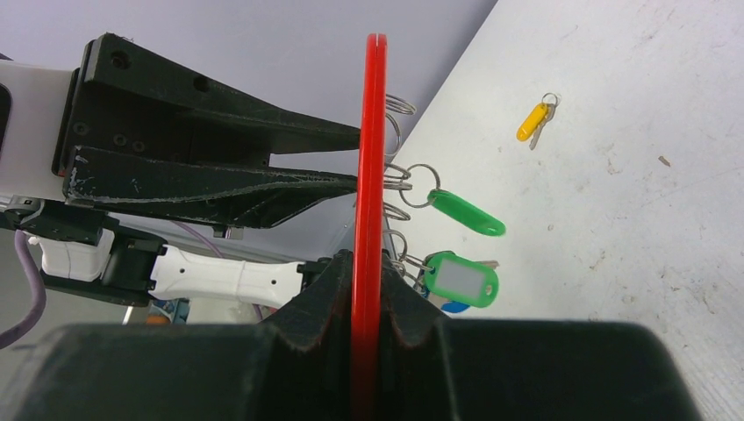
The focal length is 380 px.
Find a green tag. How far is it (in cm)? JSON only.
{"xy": [461, 280], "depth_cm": 18.5}
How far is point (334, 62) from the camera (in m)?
0.625
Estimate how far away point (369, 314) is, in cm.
8.3
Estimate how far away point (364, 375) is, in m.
0.082
